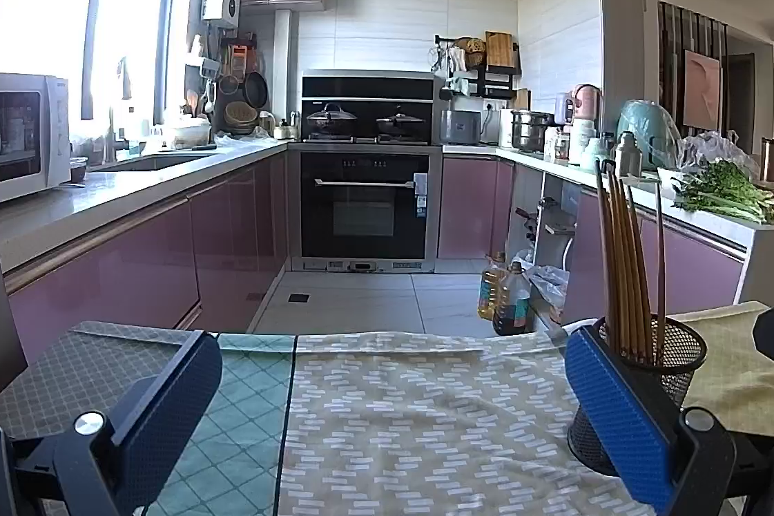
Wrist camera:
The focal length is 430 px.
The real width of the oven located at (365, 207) is roughly 0.86 m.
Seen from the camera, of the patterned tablecloth located at (410, 463) and the oven located at (365, 207) the further one is the oven.
